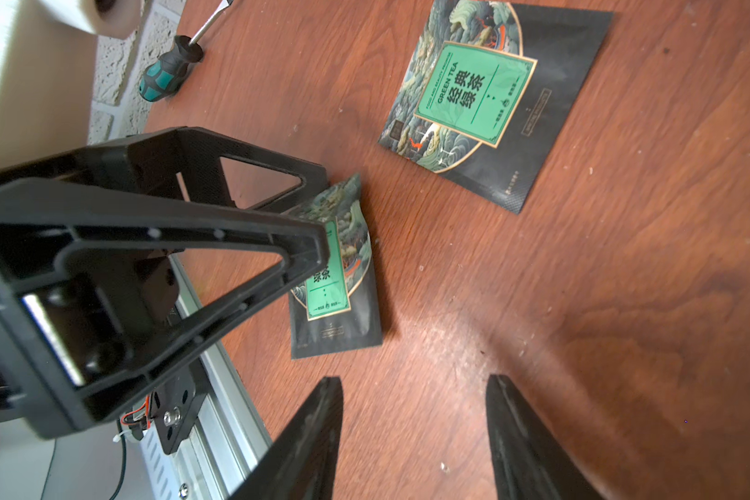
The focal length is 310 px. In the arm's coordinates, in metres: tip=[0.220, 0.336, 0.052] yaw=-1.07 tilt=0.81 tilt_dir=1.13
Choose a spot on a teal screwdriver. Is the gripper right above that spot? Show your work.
Teal screwdriver: at (162, 78)
Where the gripper would land: (472, 361)
Offset right in the image ~ -0.342 m
Offset up in the image ~ 0.226 m
Image right, in the arm's axes = (cos(yaw), sin(yaw)) = (cos(-1.07), sin(-1.07)) = (0.480, -0.877)
Image up, in the arm's axes = (-sin(yaw), cos(yaw)) = (0.877, 0.480)
Move = offset right * image right + offset up * image up = -0.342 * (0.480, -0.877) + 0.226 * (0.877, 0.480) = (0.034, 0.408) m
Target = tip + move = (0.220, 0.336) + (0.034, 0.408) = (0.254, 0.744) m
Distance to move = sqrt(0.034**2 + 0.408**2) = 0.409 m
Lined up (within 0.02 m)? 0.409 >= 0.02, so no
